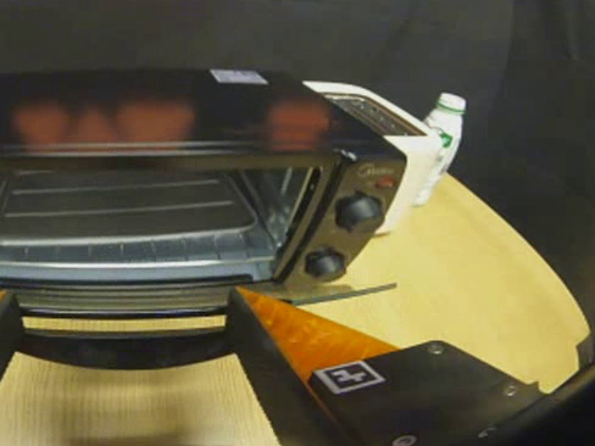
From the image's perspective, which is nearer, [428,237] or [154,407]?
[154,407]

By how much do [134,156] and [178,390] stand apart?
21.4cm

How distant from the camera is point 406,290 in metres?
0.45

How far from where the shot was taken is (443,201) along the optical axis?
652 millimetres

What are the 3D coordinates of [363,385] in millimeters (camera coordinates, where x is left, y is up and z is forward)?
(-20, -45, 90)

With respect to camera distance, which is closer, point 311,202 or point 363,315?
point 311,202

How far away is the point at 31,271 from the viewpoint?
0.969 feet

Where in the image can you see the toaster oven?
(142, 196)

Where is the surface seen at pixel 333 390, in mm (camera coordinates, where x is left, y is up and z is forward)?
(-13, -45, 88)

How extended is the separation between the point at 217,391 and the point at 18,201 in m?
0.29

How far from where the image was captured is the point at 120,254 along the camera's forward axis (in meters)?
0.33

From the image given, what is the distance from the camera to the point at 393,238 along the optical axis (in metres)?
0.53

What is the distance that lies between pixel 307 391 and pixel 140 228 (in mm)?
304

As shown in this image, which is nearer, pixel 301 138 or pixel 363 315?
pixel 301 138

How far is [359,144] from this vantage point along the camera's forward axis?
0.962 feet

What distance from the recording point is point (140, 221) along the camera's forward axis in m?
0.36

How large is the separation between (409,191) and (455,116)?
17.0 centimetres

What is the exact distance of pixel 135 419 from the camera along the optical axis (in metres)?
0.25
